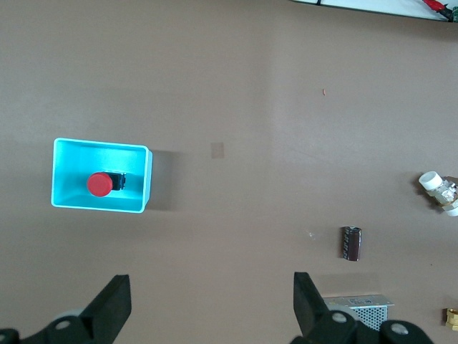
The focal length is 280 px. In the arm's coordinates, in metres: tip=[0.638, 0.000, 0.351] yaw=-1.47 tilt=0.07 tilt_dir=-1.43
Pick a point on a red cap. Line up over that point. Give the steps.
Red cap: at (99, 182)
Going straight down, the gripper lands at: (212, 192)
Offset right in the picture: about -0.175 m
Offset up in the picture: about 0.033 m
Picture right, in the arm's axes = (cos(yaw), sin(yaw)) = (cos(-1.47), sin(-1.47)) = (0.101, -0.995)
Picture up, in the arm's axes = (-sin(yaw), cos(yaw)) = (0.995, 0.101)
Move = offset right * picture right + offset up * picture up = -0.175 * (0.101, -0.995) + 0.033 * (0.995, 0.101) = (0.015, 0.177) m
Target = tip + move = (0.638, 0.000) + (0.015, 0.177) = (0.653, 0.177) m
Length of the move = sqrt(0.015^2 + 0.177^2) = 0.178 m
Lined up to begin with (within 0.02 m)? 0.178 >= 0.02, so no
